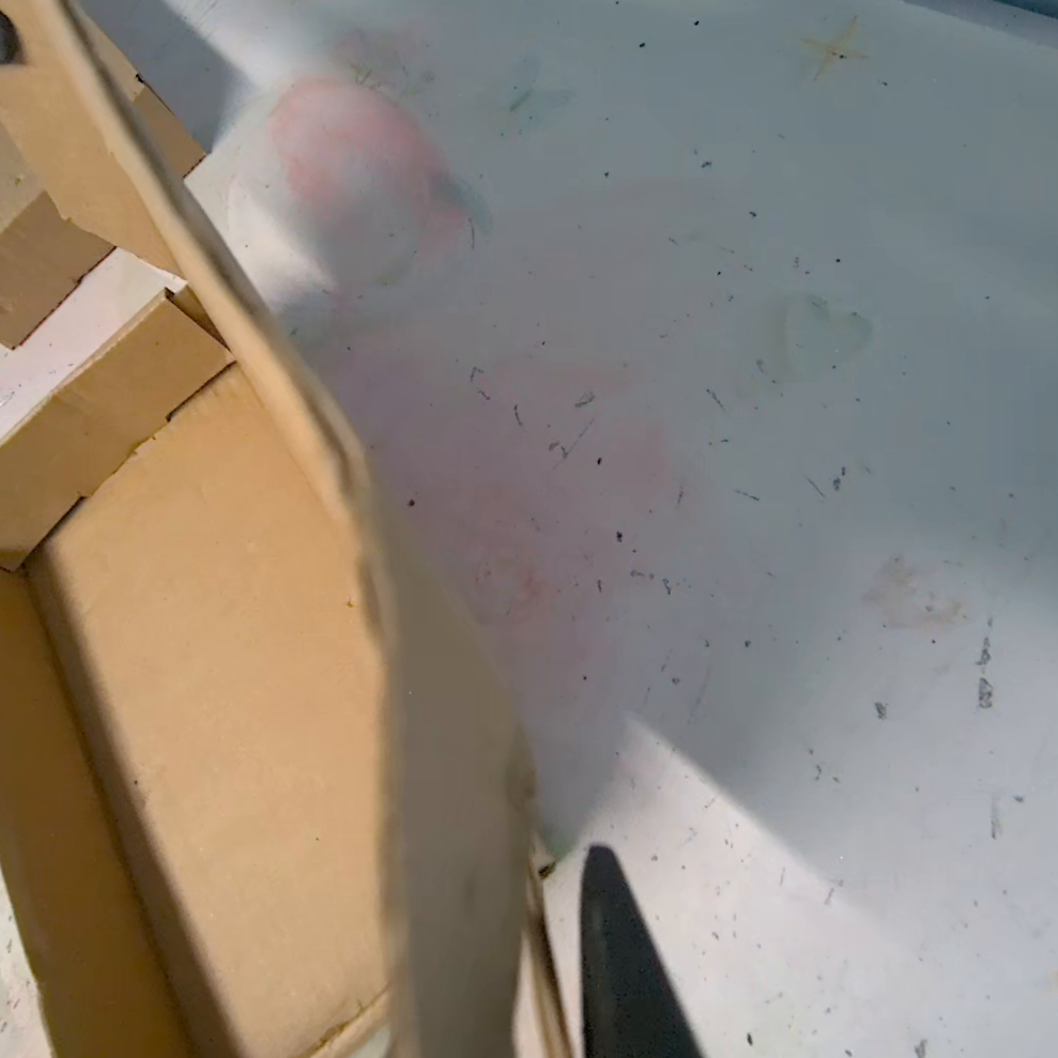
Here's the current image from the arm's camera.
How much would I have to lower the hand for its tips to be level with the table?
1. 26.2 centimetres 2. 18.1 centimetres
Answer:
2
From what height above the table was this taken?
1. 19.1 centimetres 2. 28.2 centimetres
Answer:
2
